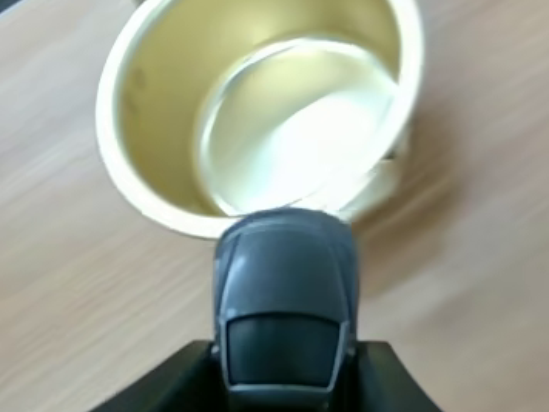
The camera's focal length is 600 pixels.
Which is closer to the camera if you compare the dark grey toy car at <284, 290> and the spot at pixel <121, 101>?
dark grey toy car at <284, 290>
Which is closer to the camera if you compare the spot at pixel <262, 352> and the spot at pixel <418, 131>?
spot at pixel <262, 352>
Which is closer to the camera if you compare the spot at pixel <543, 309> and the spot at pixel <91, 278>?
spot at pixel <543, 309>
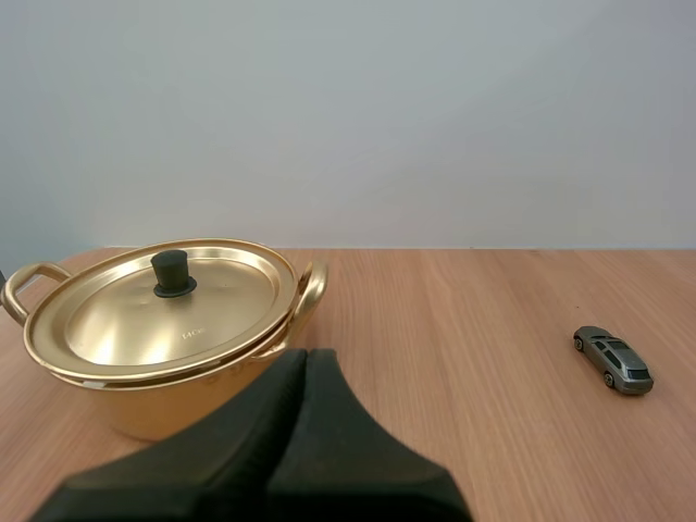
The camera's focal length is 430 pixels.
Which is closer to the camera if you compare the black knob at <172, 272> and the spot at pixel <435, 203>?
black knob at <172, 272>
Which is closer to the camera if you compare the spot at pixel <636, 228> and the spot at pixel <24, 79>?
spot at pixel <24, 79>
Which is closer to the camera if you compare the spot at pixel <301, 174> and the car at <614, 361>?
car at <614, 361>
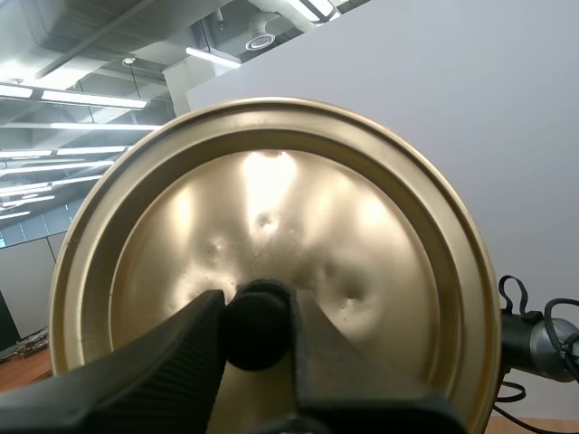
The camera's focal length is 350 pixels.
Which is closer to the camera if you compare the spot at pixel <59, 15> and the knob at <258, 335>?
knob at <258, 335>
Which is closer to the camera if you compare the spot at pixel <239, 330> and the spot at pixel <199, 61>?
spot at pixel <239, 330>
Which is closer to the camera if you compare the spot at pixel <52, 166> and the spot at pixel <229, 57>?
spot at pixel <229, 57>
